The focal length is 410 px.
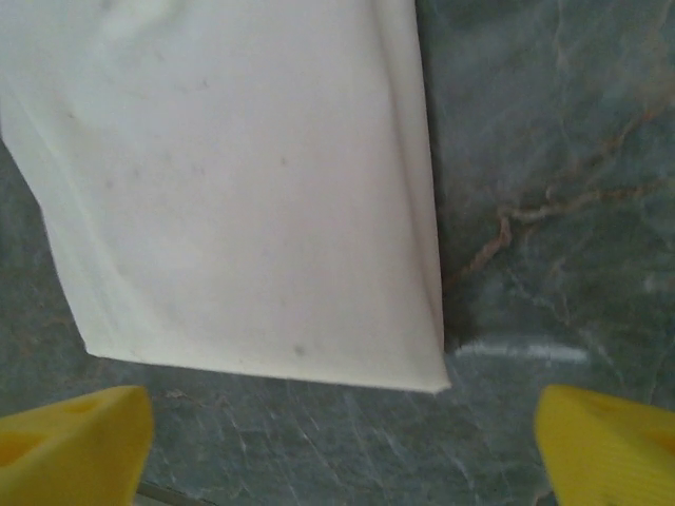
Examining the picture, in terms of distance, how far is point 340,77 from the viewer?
12.4cm

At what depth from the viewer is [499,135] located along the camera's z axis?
0.380ft

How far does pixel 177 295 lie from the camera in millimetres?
174

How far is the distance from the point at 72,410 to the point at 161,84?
0.13 m

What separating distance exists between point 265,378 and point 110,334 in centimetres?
8.7

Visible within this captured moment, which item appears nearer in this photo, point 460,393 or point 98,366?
point 460,393

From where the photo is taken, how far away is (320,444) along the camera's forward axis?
0.18 metres

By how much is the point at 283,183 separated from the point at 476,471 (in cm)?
12.0

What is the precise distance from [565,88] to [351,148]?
0.06m

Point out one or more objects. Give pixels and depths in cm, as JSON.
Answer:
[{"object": "folded white t-shirt", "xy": [243, 190], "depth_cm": 15.1}]

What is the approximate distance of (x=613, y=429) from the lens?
7.0 cm

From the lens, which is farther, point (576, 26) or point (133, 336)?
point (133, 336)

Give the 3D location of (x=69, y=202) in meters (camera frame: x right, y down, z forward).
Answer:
(-0.135, -0.023, 0.202)

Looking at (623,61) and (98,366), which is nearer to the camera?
(623,61)

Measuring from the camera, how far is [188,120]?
161 mm

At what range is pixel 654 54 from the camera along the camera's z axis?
3.73 inches

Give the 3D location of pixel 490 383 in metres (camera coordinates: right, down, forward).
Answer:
(0.048, 0.043, 0.133)

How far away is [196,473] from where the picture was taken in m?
0.23
